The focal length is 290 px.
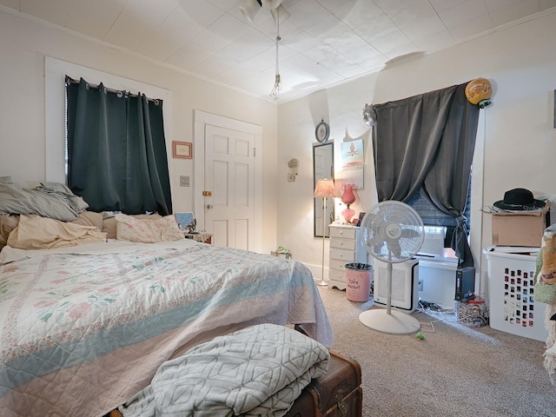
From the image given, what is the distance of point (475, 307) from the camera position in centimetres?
248

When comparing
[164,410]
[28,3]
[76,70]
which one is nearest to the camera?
[164,410]

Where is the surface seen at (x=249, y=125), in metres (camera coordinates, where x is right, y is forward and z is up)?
(-0.41, 4.16, 1.21)

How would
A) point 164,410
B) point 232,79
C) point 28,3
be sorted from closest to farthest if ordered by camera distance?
point 164,410 < point 28,3 < point 232,79

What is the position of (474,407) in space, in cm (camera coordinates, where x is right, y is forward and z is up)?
(102, 147, -102)

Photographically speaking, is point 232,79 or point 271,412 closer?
point 271,412

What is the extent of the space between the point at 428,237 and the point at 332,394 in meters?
2.39

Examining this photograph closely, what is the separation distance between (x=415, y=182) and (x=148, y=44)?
10.2 ft

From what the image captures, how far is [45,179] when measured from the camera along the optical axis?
259cm

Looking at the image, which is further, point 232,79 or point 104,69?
point 232,79

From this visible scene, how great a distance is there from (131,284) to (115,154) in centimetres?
216

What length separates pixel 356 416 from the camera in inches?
44.1

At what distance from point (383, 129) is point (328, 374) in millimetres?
2951

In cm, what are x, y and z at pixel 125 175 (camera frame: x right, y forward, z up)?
(-158, 297, 34)

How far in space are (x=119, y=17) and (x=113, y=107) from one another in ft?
2.69

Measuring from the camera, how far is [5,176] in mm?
2307

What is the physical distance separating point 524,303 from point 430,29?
8.04ft

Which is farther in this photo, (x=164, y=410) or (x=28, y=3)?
(x=28, y=3)

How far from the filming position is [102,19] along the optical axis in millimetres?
2479

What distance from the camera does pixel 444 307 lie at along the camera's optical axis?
2824 mm

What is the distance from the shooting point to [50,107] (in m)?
2.59

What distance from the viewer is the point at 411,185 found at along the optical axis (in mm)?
3117

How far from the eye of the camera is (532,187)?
2432 millimetres
